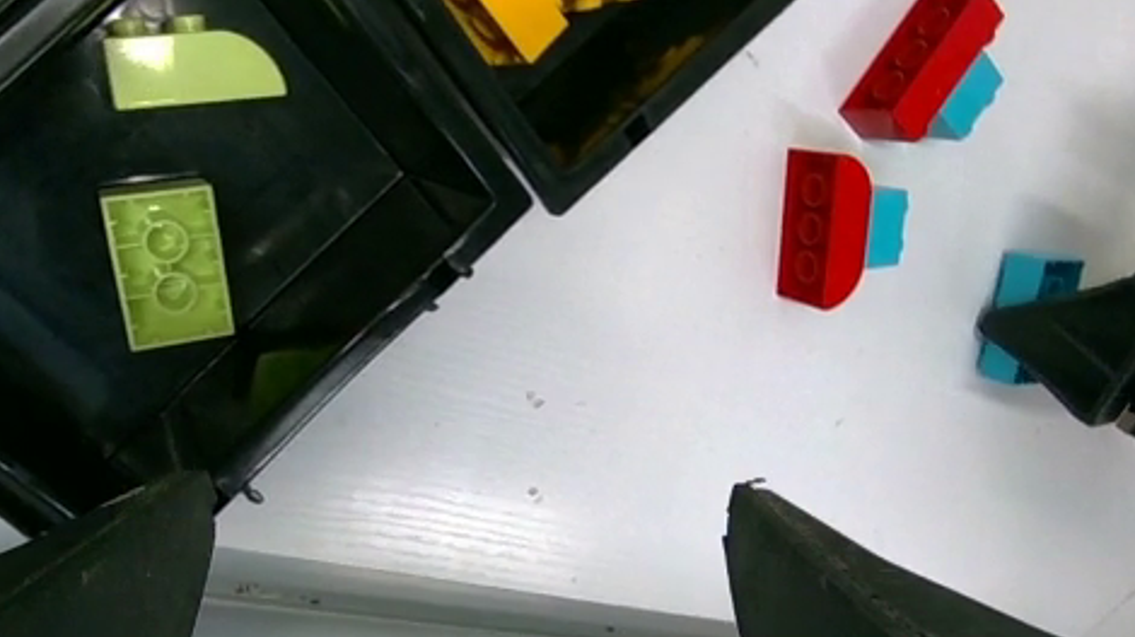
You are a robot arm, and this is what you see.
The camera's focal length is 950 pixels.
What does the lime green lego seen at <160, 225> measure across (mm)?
32 mm
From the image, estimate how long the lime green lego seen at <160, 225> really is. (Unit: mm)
49 mm
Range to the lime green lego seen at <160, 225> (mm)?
281 mm
